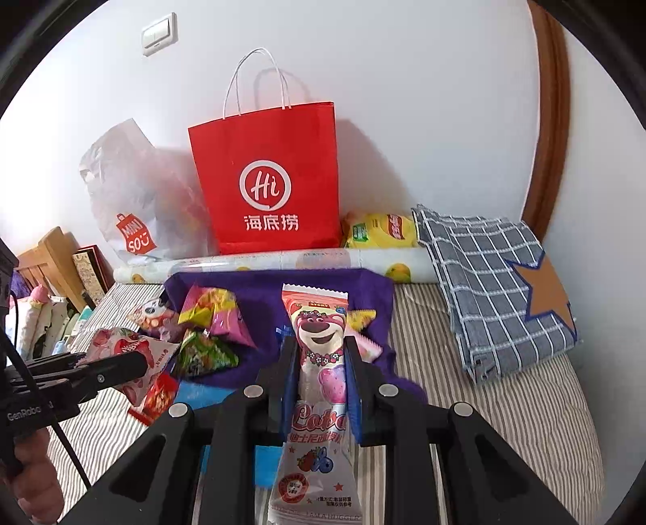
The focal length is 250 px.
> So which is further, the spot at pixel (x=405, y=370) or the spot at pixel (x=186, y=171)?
the spot at pixel (x=186, y=171)
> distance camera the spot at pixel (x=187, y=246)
43 cm
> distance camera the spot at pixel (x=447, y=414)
7 cm
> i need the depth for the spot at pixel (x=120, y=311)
37 cm
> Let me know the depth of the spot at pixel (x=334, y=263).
38 cm
